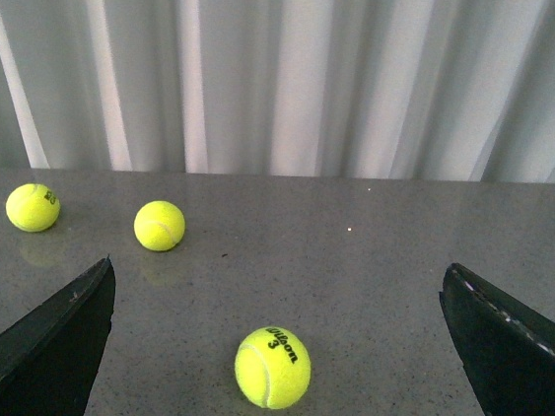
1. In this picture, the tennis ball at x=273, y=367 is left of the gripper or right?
Right
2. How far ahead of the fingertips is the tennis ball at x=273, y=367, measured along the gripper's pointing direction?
5.0in
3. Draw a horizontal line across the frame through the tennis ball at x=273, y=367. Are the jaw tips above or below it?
Above
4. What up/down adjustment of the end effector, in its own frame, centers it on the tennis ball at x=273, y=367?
8.8in down
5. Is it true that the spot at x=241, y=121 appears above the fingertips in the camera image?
Yes
